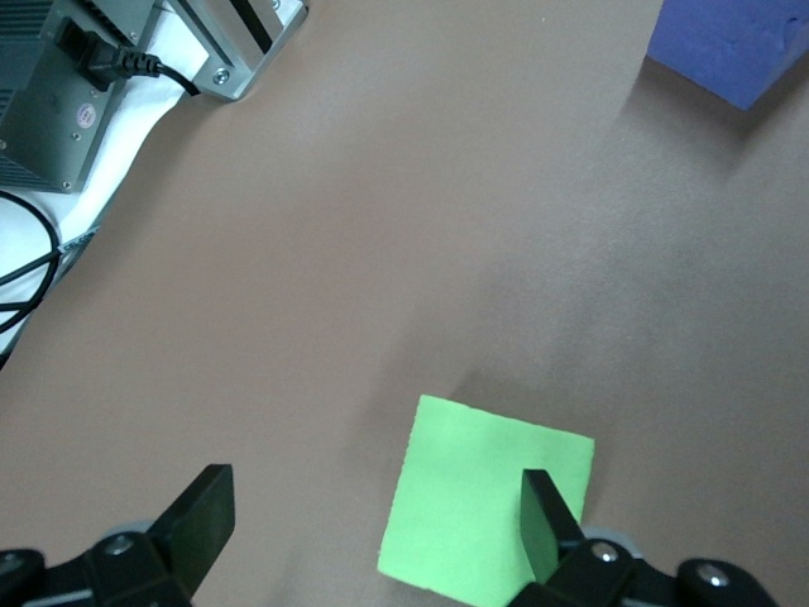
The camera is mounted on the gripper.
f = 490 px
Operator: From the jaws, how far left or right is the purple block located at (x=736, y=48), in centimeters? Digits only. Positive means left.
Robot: -15.8
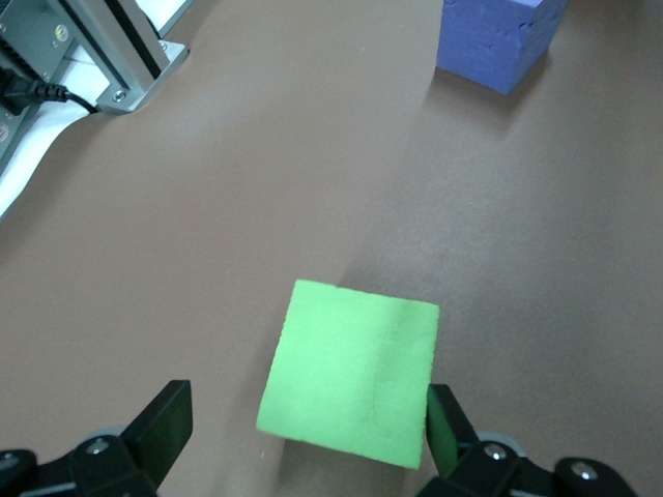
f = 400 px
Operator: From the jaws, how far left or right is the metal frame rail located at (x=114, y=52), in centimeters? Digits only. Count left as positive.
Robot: 15.2
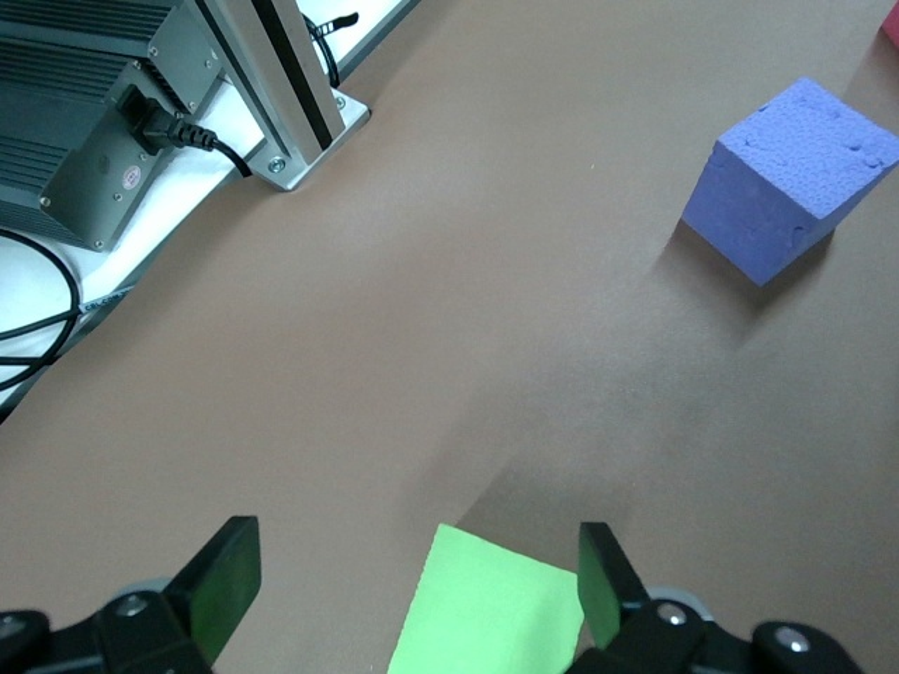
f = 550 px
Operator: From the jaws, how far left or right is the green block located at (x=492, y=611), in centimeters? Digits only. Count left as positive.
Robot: -2.4
